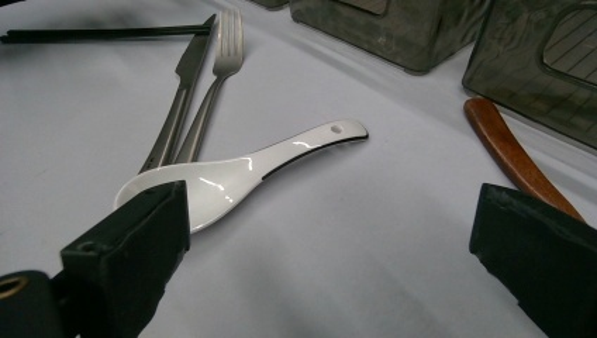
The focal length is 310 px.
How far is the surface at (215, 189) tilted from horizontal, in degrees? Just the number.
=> 11
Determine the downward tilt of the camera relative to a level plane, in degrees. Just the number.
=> 49
